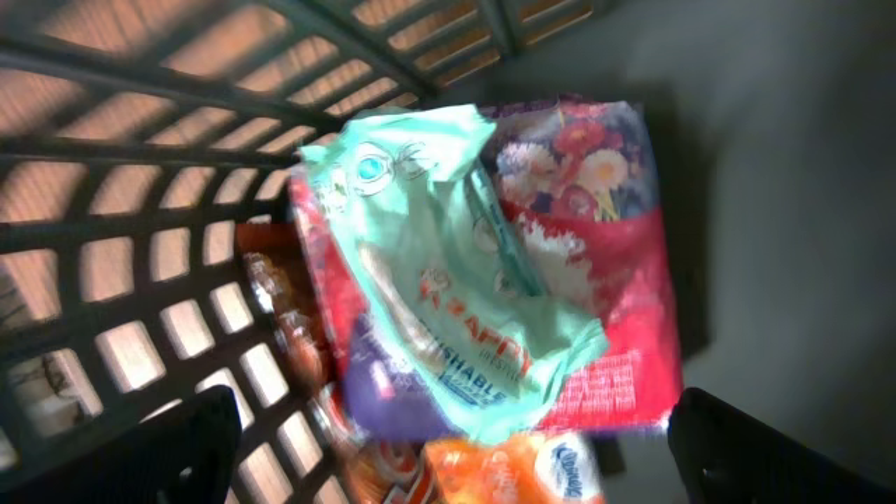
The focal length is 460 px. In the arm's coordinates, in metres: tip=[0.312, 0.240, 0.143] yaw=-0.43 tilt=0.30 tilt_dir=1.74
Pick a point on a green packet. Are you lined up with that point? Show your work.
Green packet: at (493, 340)
Going straight down, the gripper lands at: (468, 350)
Gap right in the picture: about 0.007 m
Gap up in the picture: about 0.002 m
Picture right, in the arm's axes = (cos(yaw), sin(yaw)) = (cos(-0.43), sin(-0.43)) = (0.909, -0.417)
Picture up, in the arm's axes = (-sin(yaw), cos(yaw)) = (0.417, 0.909)
Move = gap right * picture right + gap up * picture up = 0.007 * (0.909, -0.417) + 0.002 * (0.417, 0.909) = (0.007, -0.001) m
Target = tip + move = (0.312, 0.240) + (0.007, -0.001) = (0.319, 0.239) m
Distance to move = sqrt(0.007^2 + (-0.001)^2) = 0.007 m
Lined up (within 0.02 m)? 0.007 < 0.02, so yes
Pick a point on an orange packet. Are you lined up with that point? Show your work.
Orange packet: at (534, 469)
Going straight down, the gripper lands at: (468, 350)
Gap right in the picture: about 0.022 m
Gap up in the picture: about -0.084 m
Picture right, in the arm's axes = (cos(yaw), sin(yaw)) = (cos(-0.43), sin(-0.43)) = (0.909, -0.417)
Picture up, in the arm's axes = (-sin(yaw), cos(yaw)) = (0.417, 0.909)
Move = gap right * picture right + gap up * picture up = 0.022 * (0.909, -0.417) + (-0.084) * (0.417, 0.909) = (-0.015, -0.086) m
Target = tip + move = (0.312, 0.240) + (-0.015, -0.086) = (0.297, 0.154) m
Distance to move = sqrt((-0.015)^2 + (-0.086)^2) = 0.087 m
Lined up (within 0.02 m)? 0.087 >= 0.02, so no
